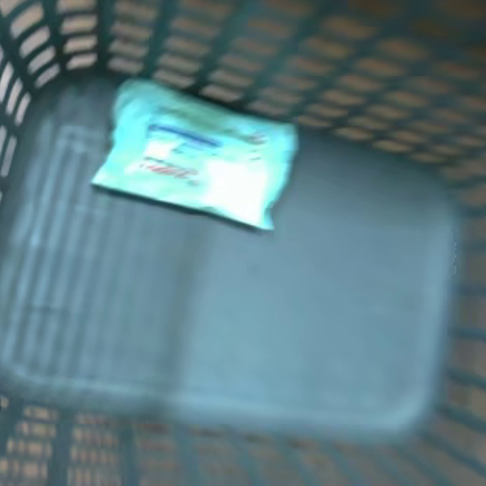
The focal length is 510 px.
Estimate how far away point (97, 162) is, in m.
0.36
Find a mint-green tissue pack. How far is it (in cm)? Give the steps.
Position in the image: (202, 159)
Edge pixels: (113, 130), (287, 177)
Size in pixels = √((287 − 113)² + (177 − 130)²) = 180 px
True size ≈ 13.0 cm
Distance from the camera = focal length × true size ÷ size in pixels = 510 × 13.0 ÷ 180 = 36.8 cm
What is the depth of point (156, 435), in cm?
33.7
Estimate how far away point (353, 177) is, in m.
0.41
